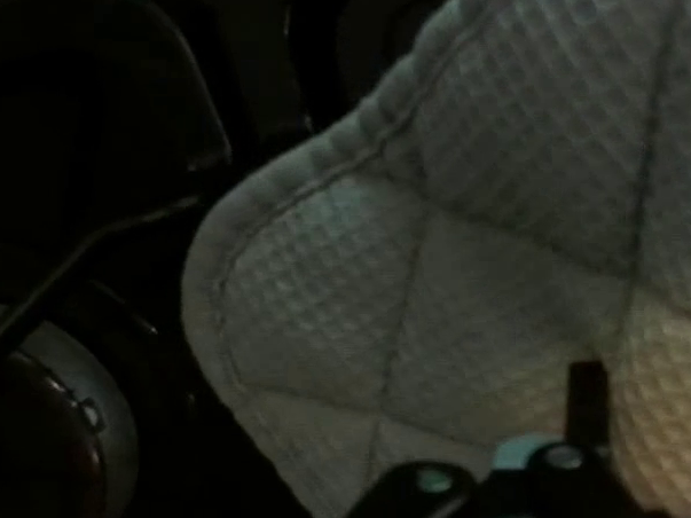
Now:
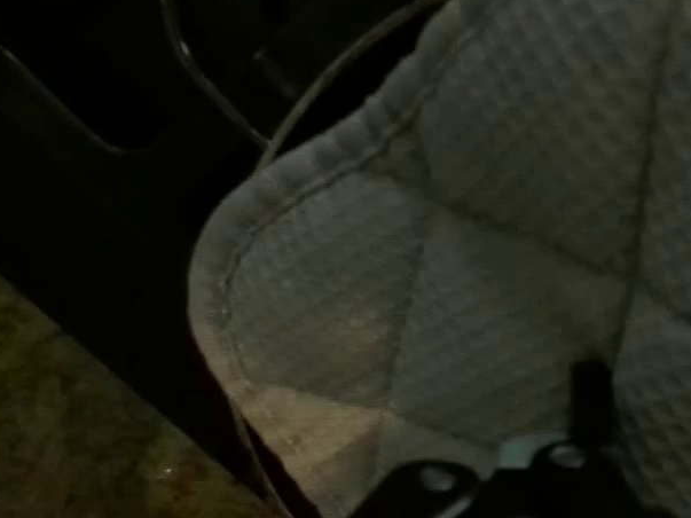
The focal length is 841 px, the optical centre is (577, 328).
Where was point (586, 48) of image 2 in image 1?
moved
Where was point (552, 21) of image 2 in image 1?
moved
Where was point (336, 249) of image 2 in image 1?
moved
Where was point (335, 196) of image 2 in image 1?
moved
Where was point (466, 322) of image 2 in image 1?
moved
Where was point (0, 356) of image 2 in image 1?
out of view
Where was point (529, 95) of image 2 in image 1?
moved
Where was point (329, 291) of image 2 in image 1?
moved
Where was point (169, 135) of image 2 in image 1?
out of view
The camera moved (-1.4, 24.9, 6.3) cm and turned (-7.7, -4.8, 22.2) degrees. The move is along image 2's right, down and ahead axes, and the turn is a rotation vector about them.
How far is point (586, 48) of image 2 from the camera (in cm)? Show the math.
Match in image 1: it moved, so can't triangulate
Depth ~ 13.5 cm
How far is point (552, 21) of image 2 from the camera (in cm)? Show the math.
Match in image 1: it moved, so can't triangulate
Depth ~ 13.6 cm
